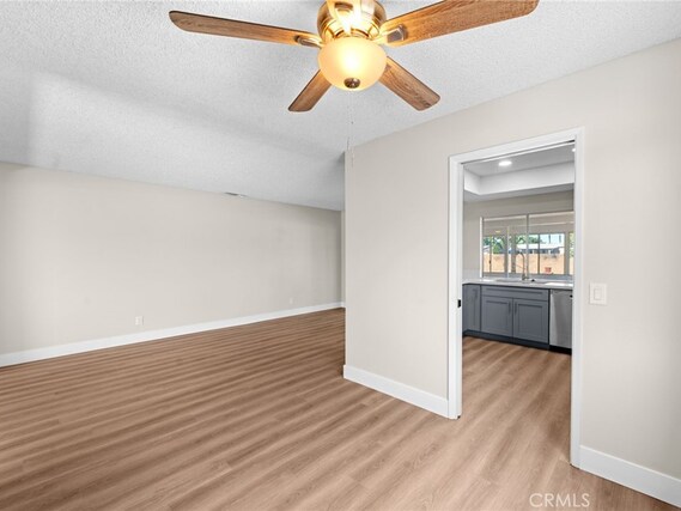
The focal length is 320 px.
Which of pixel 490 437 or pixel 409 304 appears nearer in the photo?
pixel 490 437

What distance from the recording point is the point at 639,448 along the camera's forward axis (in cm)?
170

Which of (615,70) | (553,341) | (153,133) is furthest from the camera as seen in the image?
(553,341)

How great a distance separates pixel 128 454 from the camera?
2.18 metres

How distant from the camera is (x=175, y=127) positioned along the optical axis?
10.7 feet

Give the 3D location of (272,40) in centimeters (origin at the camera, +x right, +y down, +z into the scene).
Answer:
(-28, -89, 132)

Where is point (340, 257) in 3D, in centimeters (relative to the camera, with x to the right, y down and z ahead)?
(3, 6, 800)

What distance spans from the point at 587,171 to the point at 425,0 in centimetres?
137

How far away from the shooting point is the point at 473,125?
240cm

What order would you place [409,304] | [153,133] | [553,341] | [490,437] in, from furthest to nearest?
1. [553,341]
2. [153,133]
3. [409,304]
4. [490,437]

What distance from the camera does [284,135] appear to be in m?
3.26

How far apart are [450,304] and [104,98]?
3.26m

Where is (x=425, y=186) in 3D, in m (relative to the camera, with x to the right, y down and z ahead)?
(0.74, -0.60, 2.69)

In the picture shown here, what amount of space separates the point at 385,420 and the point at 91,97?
3.51 meters

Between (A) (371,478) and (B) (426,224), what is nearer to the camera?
(A) (371,478)

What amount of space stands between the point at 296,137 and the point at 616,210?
8.92ft

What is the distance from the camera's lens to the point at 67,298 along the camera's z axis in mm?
4354

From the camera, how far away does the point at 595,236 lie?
184cm

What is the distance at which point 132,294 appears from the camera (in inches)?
192

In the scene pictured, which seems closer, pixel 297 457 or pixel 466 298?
pixel 297 457

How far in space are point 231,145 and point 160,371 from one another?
2707 millimetres

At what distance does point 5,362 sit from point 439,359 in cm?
501

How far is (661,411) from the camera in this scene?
1643 mm
